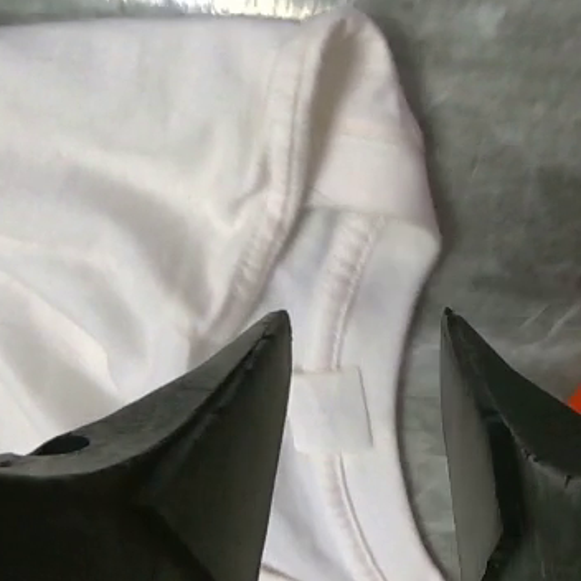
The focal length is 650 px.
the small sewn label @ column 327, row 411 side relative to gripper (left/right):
Left
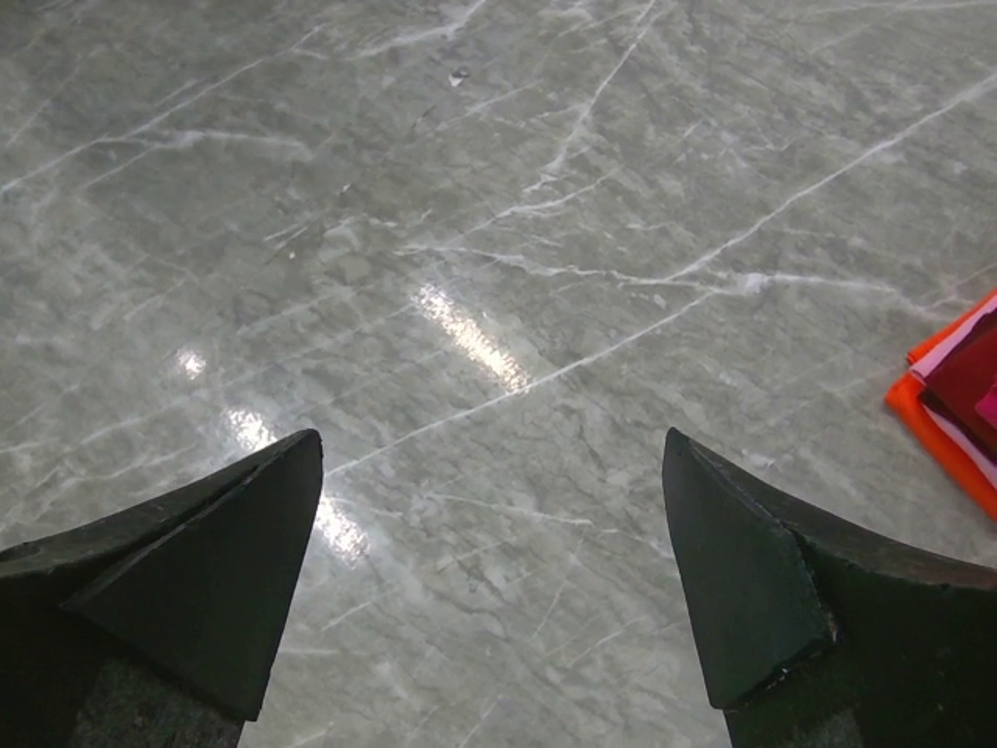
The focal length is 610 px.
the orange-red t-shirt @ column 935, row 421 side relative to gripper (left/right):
Right
